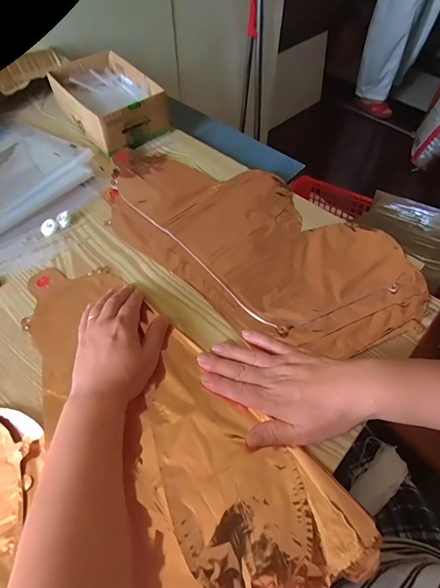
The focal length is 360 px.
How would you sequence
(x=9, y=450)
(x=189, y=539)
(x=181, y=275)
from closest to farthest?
(x=189, y=539), (x=9, y=450), (x=181, y=275)

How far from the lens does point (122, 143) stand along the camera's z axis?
578 millimetres

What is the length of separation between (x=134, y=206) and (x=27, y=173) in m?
0.190

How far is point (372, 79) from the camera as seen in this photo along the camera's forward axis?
2178mm

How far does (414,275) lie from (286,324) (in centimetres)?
18.0

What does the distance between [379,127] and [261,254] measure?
2.162 m

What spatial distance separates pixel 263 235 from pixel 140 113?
0.287 m

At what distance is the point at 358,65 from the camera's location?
7.207 feet

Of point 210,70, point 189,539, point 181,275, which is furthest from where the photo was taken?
point 210,70

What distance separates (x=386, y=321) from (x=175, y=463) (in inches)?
10.96

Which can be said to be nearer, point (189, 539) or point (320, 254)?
point (189, 539)

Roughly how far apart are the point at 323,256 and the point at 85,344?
0.314m

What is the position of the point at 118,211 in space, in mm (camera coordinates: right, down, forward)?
(-148, -121, 522)

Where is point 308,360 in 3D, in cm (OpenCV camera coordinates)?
(8.8, 6.6, 35.3)

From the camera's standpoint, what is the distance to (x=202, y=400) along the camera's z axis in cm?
36.5

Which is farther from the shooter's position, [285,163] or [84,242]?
[285,163]

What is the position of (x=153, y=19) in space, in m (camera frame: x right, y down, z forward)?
(-0.166, -0.686, 0.894)

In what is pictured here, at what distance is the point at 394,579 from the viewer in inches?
12.69

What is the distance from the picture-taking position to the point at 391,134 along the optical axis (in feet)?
7.074

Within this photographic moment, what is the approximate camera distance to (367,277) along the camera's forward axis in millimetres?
451

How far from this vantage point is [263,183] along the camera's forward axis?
0.549 m

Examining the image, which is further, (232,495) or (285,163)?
(285,163)

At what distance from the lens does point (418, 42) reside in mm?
2038
